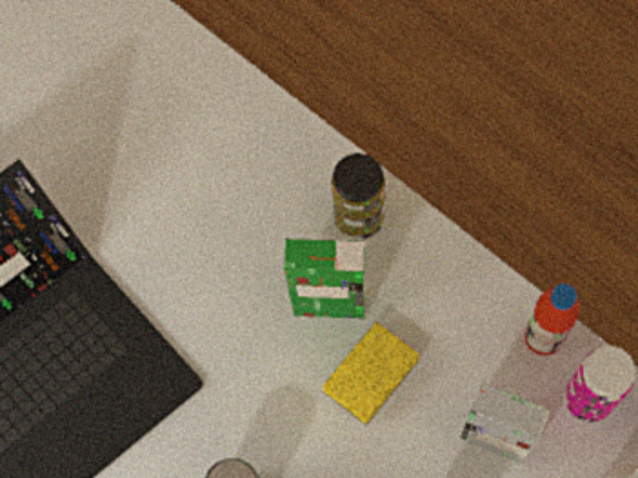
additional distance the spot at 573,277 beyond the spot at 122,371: 0.88 m
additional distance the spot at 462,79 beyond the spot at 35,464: 1.09 m
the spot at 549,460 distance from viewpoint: 1.51 m
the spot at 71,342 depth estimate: 1.58 m
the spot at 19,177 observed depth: 1.45 m
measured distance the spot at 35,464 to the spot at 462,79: 1.44 m
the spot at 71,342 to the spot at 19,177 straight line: 0.25 m
